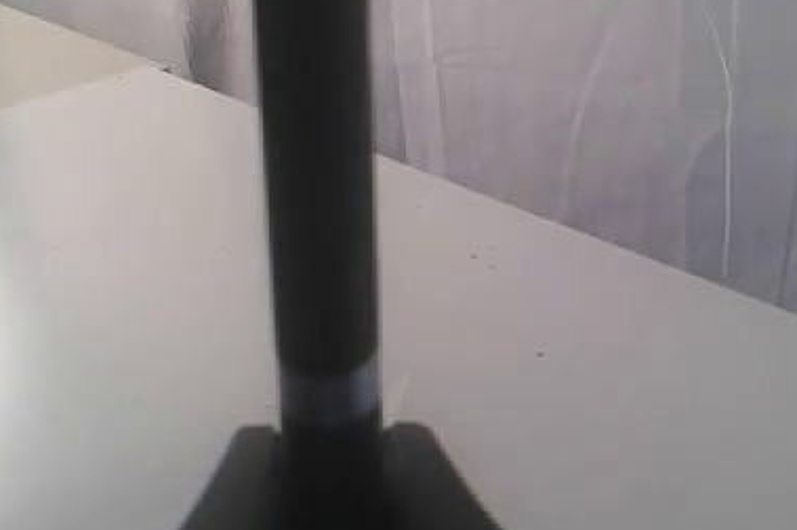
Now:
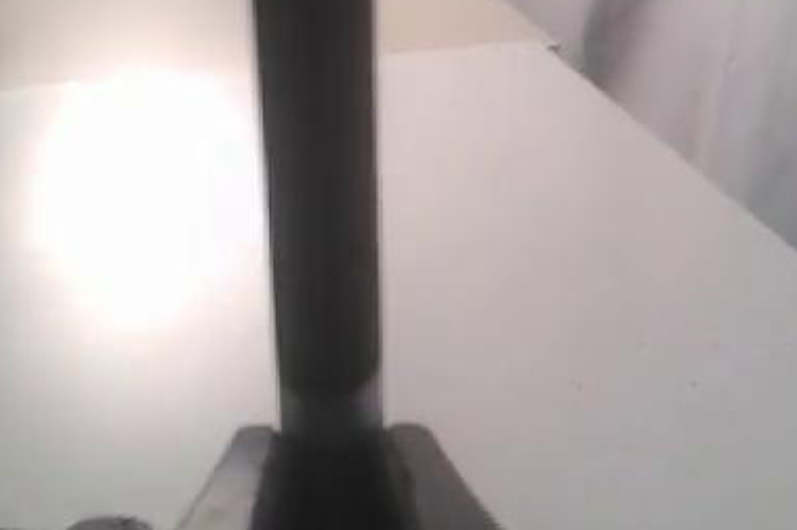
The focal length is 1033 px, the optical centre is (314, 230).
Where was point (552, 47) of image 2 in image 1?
[164, 69]
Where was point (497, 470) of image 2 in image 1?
[189, 322]
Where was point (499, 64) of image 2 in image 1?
[124, 91]
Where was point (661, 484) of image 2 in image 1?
hidden
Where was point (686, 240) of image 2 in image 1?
hidden
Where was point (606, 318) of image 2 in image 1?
[244, 222]
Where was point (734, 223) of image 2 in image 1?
hidden
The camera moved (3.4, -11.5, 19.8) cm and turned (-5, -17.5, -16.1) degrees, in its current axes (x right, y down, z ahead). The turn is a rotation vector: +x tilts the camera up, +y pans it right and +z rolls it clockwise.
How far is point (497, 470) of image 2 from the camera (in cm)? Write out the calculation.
Match in image 1: (189, 322)
Lens distortion: small
With the camera's turn undone = (189, 322) rotated by (5, 17.5, 16.1) degrees = (495, 239)
Parallax in y = 239 − 470 = -231 px
Pixels from centre = 239 − 230 = 9 px
Depth = (focal length × move down − pixels from centre × move ahead) ÷ parallax = (1033 × (-11.5) − 9 × 19.8) ÷ (-231) = (-11879.5 − 178.2) ÷ (-231) = -12057.7 ÷ (-231) = 52.2 cm
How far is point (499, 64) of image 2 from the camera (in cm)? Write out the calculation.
Match in image 1: (124, 91)
Lens distortion: small
With the camera's turn undone = (124, 91) rotated by (5, 17.5, 16.1) degrees = (497, -5)
Parallax in y = -5 − 64 = -69 px
Pixels from centre = -5 − 230 = -235 px
Depth = (focal length × move down − pixels from centre × move ahead) ÷ parallax = (1033 × (-11.5) − (-235) × 19.8) ÷ (-69) = (-11879.5 − (-4653)) ÷ (-69) = -7226.5 ÷ (-69) = 104.7 cm
